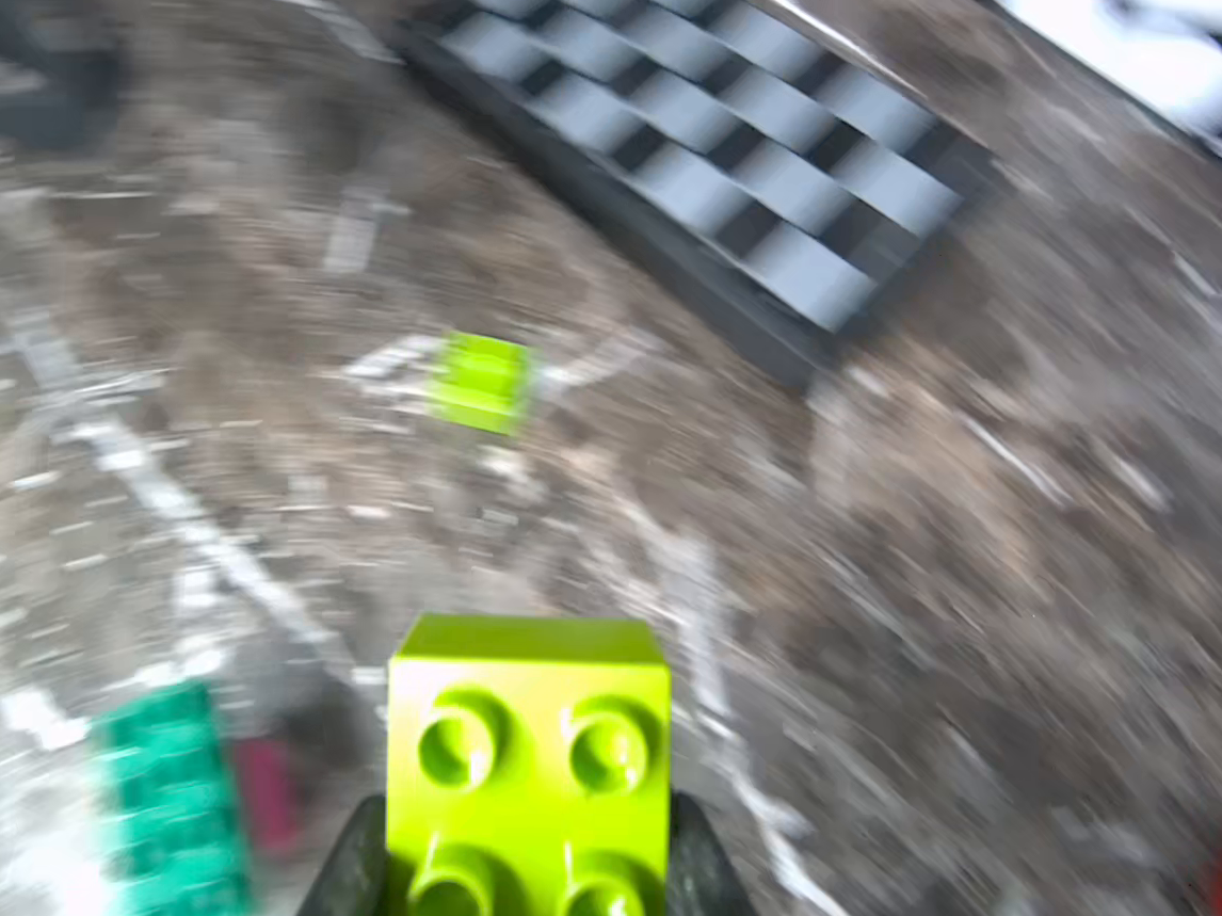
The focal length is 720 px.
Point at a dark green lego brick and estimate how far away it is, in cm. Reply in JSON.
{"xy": [175, 824], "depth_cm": 19.5}
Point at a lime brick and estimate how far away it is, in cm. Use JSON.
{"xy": [530, 704], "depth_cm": 7.8}
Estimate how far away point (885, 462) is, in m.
0.296
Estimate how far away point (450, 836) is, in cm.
7.7
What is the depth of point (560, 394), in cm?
31.4
